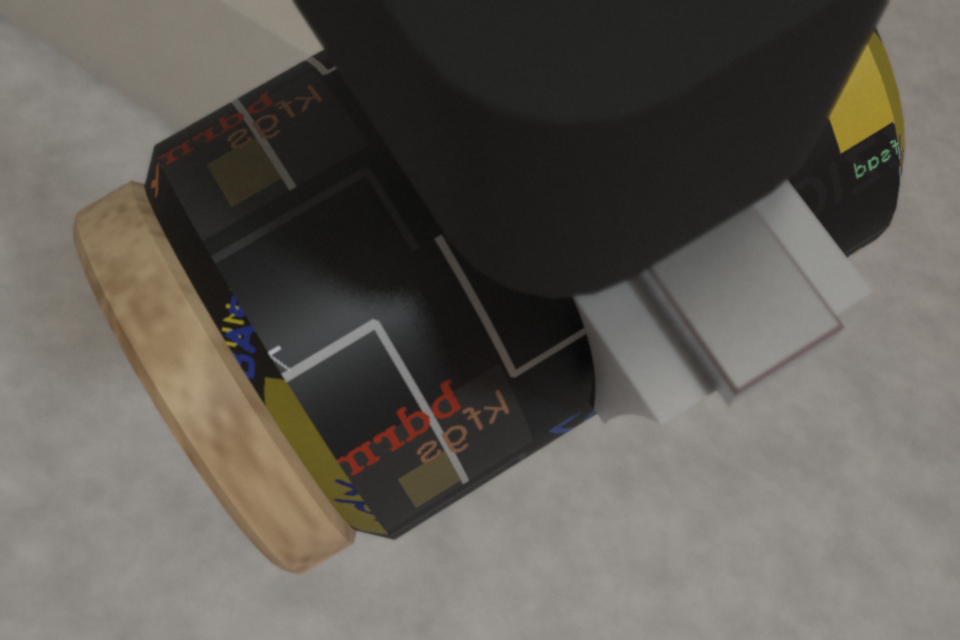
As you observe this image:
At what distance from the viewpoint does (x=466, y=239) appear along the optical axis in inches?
4.72

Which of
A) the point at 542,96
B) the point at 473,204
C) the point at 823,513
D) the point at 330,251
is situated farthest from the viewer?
the point at 823,513

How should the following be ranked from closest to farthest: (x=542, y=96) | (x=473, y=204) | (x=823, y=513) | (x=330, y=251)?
(x=542, y=96) < (x=473, y=204) < (x=330, y=251) < (x=823, y=513)

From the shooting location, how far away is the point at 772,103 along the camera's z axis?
0.100 metres

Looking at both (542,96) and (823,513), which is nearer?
(542,96)

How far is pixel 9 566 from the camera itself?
1.315 meters

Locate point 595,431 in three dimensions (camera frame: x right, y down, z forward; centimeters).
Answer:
(15.7, 15.2, 161.6)

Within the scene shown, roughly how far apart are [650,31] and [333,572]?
136.0 centimetres

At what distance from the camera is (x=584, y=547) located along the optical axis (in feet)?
4.906

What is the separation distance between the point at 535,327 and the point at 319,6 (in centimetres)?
8.8

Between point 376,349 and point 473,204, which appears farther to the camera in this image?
point 376,349

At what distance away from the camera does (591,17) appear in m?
0.088

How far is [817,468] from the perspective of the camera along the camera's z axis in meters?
1.662

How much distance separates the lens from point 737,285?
0.411 ft

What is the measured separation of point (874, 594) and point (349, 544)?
57.68 inches

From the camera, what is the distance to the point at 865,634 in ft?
4.940

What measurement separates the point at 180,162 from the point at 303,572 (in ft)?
0.255

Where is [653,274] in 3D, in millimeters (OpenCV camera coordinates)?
(18, -5, 126)

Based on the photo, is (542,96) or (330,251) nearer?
(542,96)

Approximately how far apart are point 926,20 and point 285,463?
2594mm

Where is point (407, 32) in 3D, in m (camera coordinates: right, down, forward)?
(-0.005, -0.021, 0.088)

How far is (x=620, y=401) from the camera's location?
17.0cm

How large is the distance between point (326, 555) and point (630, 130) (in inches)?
5.77
